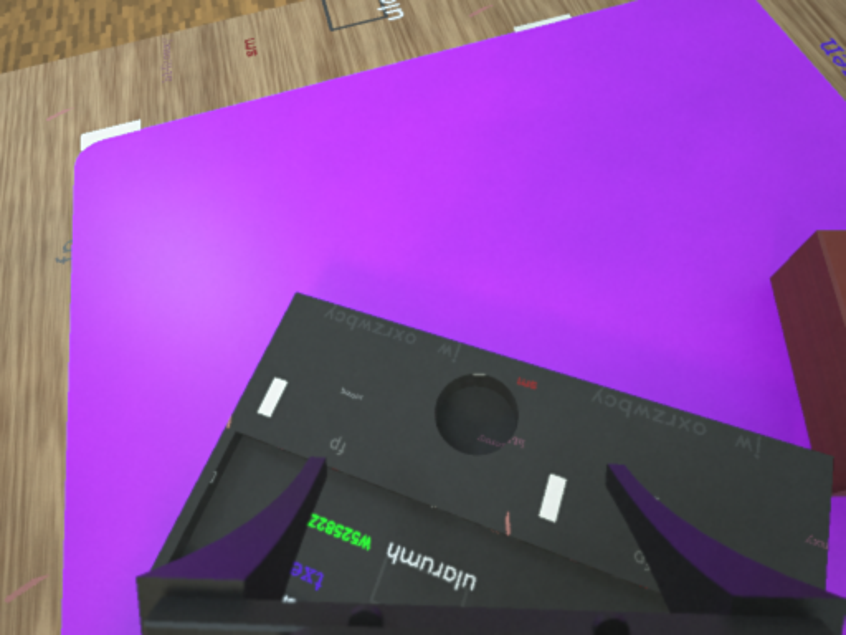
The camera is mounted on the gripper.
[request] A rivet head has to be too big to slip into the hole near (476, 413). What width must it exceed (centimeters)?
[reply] 3.1 cm
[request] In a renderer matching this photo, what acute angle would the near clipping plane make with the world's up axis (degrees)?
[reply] 64 deg
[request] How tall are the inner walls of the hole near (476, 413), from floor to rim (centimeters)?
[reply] 1.5 cm
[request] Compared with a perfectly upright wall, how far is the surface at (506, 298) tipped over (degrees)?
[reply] 90 deg
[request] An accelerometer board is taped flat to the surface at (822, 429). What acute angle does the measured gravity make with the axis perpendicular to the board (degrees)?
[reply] 90 deg
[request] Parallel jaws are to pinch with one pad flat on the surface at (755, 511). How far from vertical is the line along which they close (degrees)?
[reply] 0 deg
